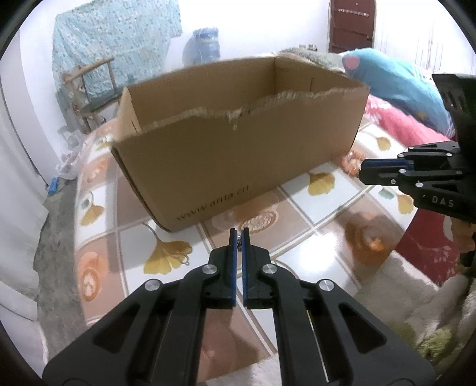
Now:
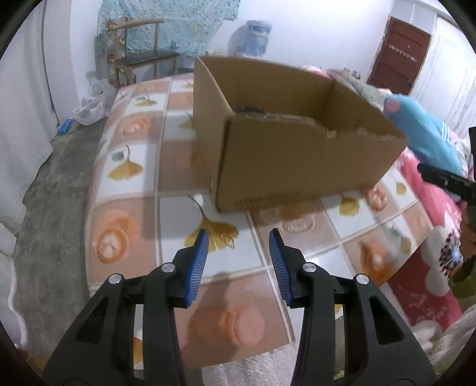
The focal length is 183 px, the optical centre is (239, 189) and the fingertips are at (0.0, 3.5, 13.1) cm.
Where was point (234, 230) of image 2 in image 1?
[186, 246]
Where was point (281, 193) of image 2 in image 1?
[225, 195]
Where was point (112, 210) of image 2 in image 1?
[85, 254]
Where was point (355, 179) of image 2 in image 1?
[318, 150]
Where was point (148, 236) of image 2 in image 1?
[114, 270]
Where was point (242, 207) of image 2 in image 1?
[192, 221]
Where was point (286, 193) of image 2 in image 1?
[231, 193]
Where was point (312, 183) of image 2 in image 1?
[253, 173]
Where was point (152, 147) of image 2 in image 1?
[110, 186]
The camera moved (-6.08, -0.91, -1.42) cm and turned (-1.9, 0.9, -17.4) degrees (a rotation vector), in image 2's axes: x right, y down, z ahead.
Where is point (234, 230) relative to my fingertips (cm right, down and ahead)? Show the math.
Same point in image 1: (186, 246)
Lens distortion: small
Without the rotation = (186, 246) rotated by (1.9, -0.9, 17.4) degrees = (170, 221)
Disparity in x = 170 - 234 = -64 px
Pixels from centre = 170 - 239 = -69 px
Depth = (focal length * move right - pixels from centre * move ahead) / disparity = (183 * (-6.08) - (-69) * (-1.42)) / (-64) = (-1112.64 - 97.98) / (-64) = -1210.62 / (-64) = 18.9 cm
Right of the camera = (x - centre x) * depth / focal length = (234 - 239) * 18.9 / 183 = -0.5 cm
Down from the camera = (y - centre y) * depth / focal length = (230 - 189) * 18.9 / 183 = 4.2 cm
From the fingertips = (right, down, depth) - fingertips = (-0.5, 4.2, 18.9) - (0.0, 3.5, 13.1) = (-0.5, 0.7, 5.8) cm
Between the fingers? no
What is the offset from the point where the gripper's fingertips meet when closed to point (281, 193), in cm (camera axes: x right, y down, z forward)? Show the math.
Same point in image 1: (225, 195)
Lens distortion: small
Without the rotation = (225, 195) rotated by (1.9, -0.9, 17.4) degrees = (222, 184)
Disparity in x = 222 - 281 = -59 px
Pixels from centre = 222 - 239 = -17 px
Depth = (focal length * move right - pixels from centre * move ahead) / disparity = (183 * (-6.08) - (-17) * (-1.42)) / (-59) = (-1112.64 - 24.14) / (-59) = -1136.78 / (-59) = 19.3 cm
Right of the camera = (x - centre x) * depth / focal length = (281 - 239) * 19.3 / 183 = 4.4 cm
Down from the camera = (y - centre y) * depth / focal length = (193 - 189) * 19.3 / 183 = 0.4 cm
From the fingertips = (right, down, depth) - fingertips = (4.4, 0.4, 19.3) - (0.0, 3.5, 13.1) = (4.4, -3.1, 6.2) cm
Between the fingers? no
